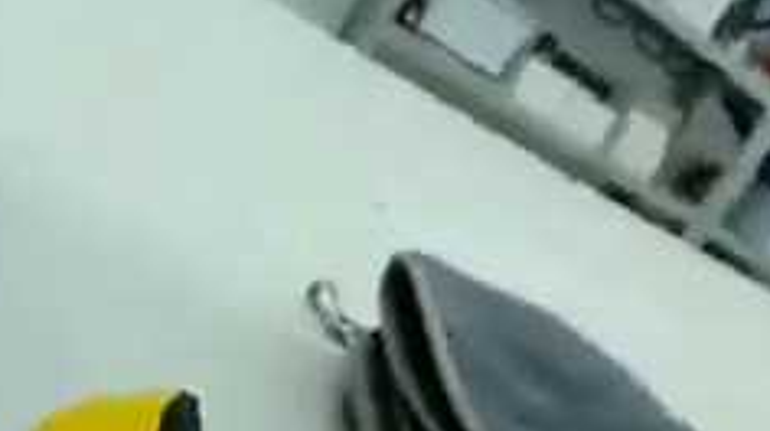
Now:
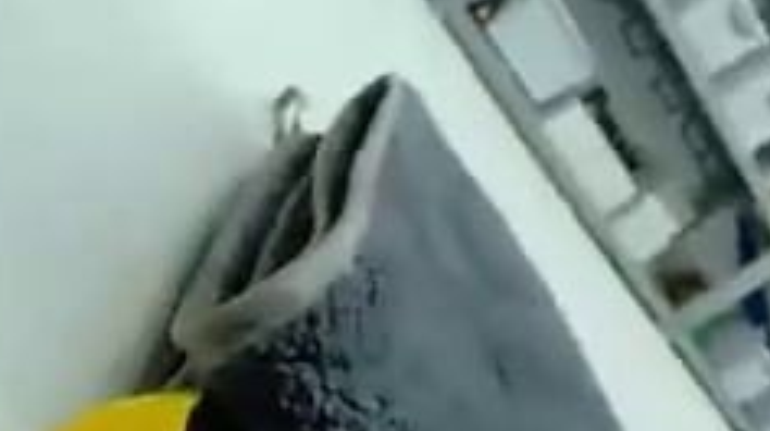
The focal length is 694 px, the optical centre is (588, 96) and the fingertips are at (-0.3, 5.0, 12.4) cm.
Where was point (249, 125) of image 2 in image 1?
[295, 324]
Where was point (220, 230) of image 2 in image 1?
out of view
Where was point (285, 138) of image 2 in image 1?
[343, 335]
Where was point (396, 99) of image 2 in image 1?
[424, 282]
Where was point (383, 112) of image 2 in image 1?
[423, 305]
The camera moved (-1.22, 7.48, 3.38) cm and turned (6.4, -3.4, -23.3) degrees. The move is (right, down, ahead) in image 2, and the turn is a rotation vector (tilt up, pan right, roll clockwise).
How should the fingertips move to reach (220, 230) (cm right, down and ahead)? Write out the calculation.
In image 1: out of view, so can't triangulate
Estimated depth ~ 17.6 cm
Right of the camera ~ -10.5 cm
Down from the camera ~ 3.8 cm
Offset = (right, down, depth) - fingertips = (-10.5, 3.8, 17.6) - (-0.3, 5.0, 12.4) = (-10.2, -1.2, 5.2) cm
Between the fingers? no
